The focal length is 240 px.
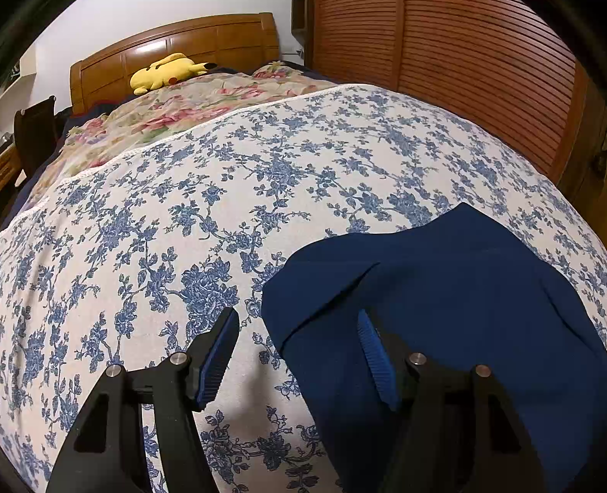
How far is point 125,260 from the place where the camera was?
192mm

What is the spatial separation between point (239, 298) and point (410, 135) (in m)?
0.40

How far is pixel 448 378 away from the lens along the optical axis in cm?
6.0

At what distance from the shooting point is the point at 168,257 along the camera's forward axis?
19.8 cm

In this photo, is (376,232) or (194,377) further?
(376,232)

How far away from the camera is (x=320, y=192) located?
273 millimetres

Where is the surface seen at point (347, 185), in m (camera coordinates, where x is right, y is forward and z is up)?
(0.053, 0.281, 0.074)

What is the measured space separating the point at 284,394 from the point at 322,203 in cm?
19.3

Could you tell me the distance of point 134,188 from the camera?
28.8cm

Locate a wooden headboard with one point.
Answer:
(180, 41)

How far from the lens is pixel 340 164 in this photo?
315 mm

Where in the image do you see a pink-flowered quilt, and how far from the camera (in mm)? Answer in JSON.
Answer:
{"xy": [180, 107], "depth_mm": 698}

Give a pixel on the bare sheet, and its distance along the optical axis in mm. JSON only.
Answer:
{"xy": [149, 234], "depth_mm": 219}

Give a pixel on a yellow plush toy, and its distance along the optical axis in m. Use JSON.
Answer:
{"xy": [164, 70], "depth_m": 0.884}

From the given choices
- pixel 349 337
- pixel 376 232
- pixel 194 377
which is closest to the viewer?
pixel 194 377

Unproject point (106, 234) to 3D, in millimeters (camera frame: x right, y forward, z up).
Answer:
(-243, 219, 18)

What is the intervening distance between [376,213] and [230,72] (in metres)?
1.37

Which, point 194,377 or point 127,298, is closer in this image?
point 194,377

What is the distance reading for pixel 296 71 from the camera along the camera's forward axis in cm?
106.2

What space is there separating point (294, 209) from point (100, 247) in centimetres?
23.7

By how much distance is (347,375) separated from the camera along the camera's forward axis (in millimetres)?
117
